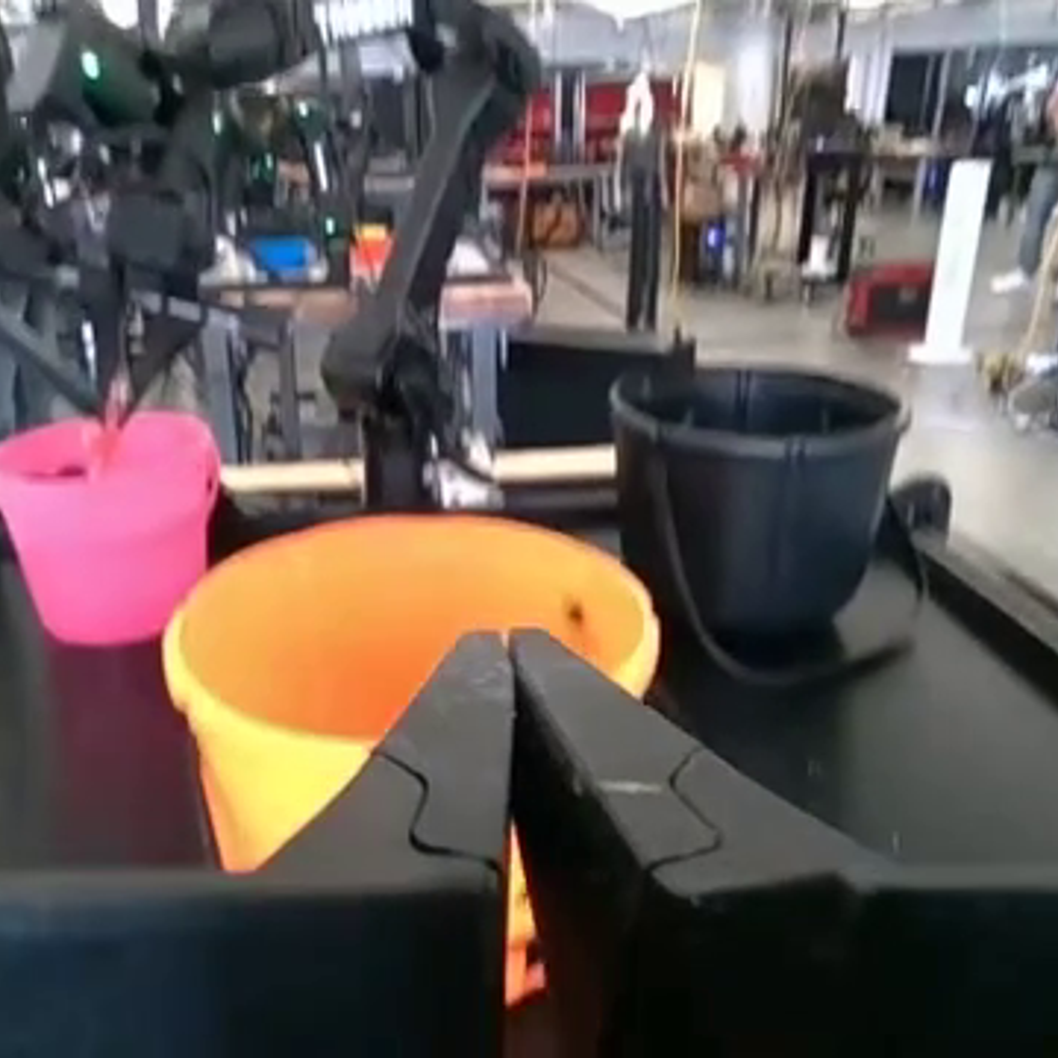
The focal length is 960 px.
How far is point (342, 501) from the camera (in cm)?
79.7
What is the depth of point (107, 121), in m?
0.538
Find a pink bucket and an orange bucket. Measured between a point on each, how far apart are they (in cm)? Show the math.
Pink bucket: pixel (104, 518), depth: about 57.0 cm
Orange bucket: pixel (312, 630), depth: about 41.2 cm
Offset across the image: about 14.8 cm
Depth offset = 57.0 - 41.2 = 15.8 cm
Distance = sqrt(offset across the image^2 + depth offset^2) = sqrt(14.8^2 + 15.8^2) = 21.6 cm
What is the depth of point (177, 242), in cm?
54.9
